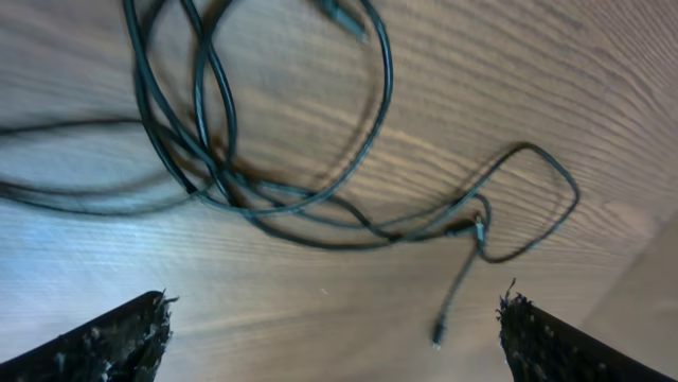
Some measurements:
How far is the spot at (262, 79) from me, looking through this camera?
a: 93mm
b: 178mm
b
Please tell me the depth of the spot at (204, 244) as seen from the camera.
a: 212mm
b: 360mm
a
So which is further, the spot at (313, 64) or the spot at (352, 242)?
a: the spot at (313, 64)
b: the spot at (352, 242)
b
For this image, determine the depth of the spot at (76, 304).
a: 332mm
b: 194mm
b
The spot at (578, 88) — depth?
a: 297mm
b: 97mm
c: 55mm
d: 169mm
a
Compute the depth of the spot at (104, 243) in camera coordinates.
a: 184mm
b: 317mm
c: 545mm
a
How far is the spot at (578, 88) from the spot at (204, 244)?
a: 327mm
b: 461mm
a
